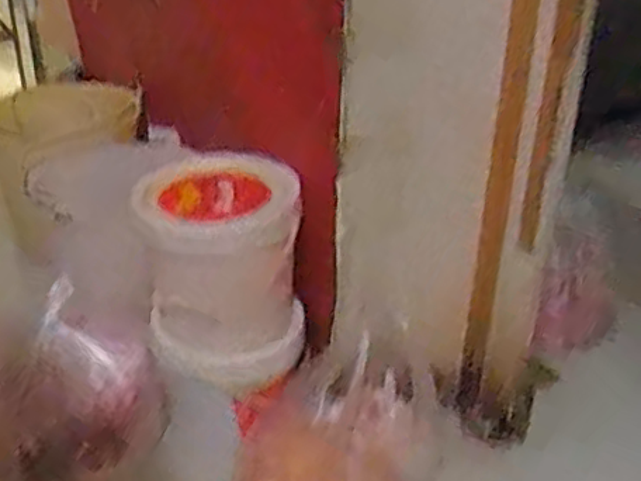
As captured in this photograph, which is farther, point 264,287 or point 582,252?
point 582,252

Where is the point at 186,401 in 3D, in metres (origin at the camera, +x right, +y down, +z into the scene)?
(-0.205, 0.246, 1.199)

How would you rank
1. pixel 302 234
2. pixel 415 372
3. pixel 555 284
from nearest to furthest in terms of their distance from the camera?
1. pixel 302 234
2. pixel 415 372
3. pixel 555 284

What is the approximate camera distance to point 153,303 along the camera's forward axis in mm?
1206

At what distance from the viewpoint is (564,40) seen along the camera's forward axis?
1018 millimetres

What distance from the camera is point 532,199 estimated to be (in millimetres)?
1279

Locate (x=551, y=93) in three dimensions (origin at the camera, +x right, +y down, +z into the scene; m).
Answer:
(0.305, -0.195, 1.119)

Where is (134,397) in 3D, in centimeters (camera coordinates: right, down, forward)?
(-28.7, 24.2, 120.2)

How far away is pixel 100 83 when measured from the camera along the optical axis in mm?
1851

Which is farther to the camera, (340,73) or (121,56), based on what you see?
(121,56)

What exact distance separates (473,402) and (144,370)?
20.69 inches

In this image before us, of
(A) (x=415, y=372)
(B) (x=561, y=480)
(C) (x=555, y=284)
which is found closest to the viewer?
(A) (x=415, y=372)

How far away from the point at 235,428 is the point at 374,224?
406 mm

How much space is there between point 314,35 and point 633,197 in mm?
760

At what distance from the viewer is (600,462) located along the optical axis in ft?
5.361

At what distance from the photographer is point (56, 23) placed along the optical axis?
6.846ft

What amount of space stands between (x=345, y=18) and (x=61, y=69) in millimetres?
1405

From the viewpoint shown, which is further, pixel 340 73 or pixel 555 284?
pixel 555 284

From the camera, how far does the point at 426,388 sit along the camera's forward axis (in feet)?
4.246

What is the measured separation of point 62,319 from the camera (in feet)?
3.965

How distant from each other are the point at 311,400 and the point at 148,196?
15.26 inches

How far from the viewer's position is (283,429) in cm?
118.7

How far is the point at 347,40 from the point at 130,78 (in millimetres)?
904
